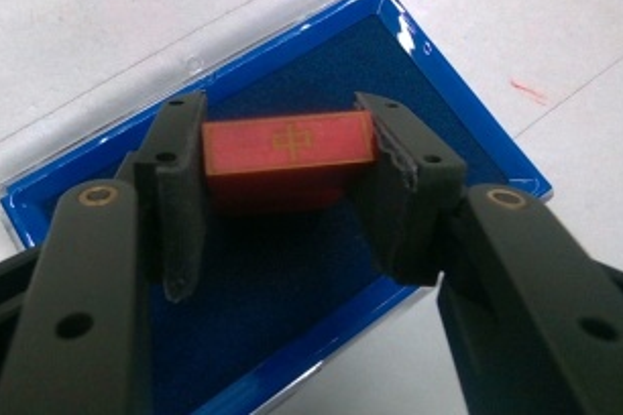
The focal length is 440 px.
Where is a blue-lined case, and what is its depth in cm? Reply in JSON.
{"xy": [446, 119], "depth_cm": 13.2}
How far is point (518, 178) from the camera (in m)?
0.13
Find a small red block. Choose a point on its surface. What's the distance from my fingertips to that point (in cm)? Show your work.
Where the fingertips would meet: at (268, 151), depth ≈ 10.8 cm
Small red block: at (286, 145), depth ≈ 8.8 cm
Forward = object depth - fingertip depth = 8.8 - 10.8 = -2.0 cm
Right of the fingertips ≈ 0.3 cm
Down from the fingertips ≈ 0.0 cm
Total distance = sqrt(forward^2 + right^2 + down^2) = sqrt((-2.0)^2 + 0.3^2 + 0.0^2) = 2.0 cm
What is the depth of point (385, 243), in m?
0.09
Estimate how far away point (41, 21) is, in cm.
14.9
